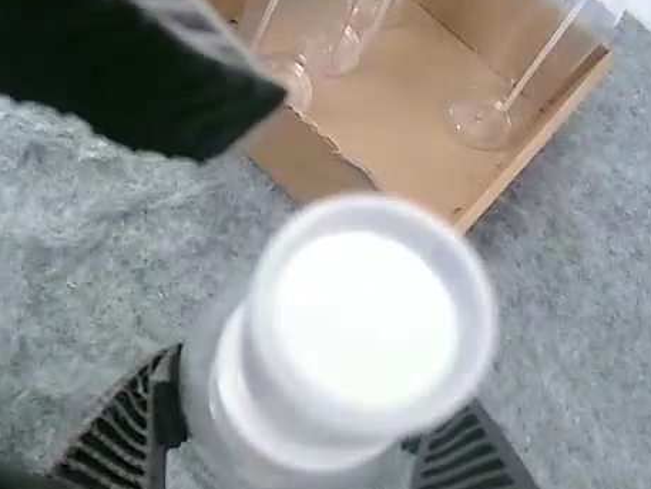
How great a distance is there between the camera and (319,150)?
0.260 metres

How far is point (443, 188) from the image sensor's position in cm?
34.2

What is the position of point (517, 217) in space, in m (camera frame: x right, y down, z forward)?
(0.098, -0.014, 0.332)

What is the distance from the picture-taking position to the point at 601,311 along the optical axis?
317 millimetres

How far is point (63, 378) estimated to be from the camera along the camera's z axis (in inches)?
8.71

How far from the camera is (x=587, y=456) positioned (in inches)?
10.74

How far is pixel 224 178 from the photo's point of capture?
276 millimetres

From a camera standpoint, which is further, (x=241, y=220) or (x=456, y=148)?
(x=456, y=148)

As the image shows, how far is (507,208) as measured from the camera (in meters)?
0.333

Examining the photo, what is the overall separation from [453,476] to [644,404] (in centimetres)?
23.7

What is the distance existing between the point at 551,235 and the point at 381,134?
0.103 metres

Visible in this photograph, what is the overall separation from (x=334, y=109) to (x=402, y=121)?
0.040m

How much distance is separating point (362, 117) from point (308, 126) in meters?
0.098

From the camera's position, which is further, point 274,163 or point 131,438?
point 274,163

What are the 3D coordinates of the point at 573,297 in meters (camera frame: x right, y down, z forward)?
(0.121, 0.026, 0.316)

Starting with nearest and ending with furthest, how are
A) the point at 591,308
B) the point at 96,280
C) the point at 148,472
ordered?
the point at 148,472
the point at 96,280
the point at 591,308

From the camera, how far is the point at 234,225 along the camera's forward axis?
0.266 meters

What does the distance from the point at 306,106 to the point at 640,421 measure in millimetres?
217

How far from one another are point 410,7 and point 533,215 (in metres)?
0.148

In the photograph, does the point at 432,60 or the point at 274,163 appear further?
the point at 432,60

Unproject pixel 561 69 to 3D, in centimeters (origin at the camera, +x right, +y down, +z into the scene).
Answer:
(11.9, -8.8, 33.1)

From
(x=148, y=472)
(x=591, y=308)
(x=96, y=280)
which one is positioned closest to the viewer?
(x=148, y=472)

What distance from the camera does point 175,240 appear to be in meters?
0.256
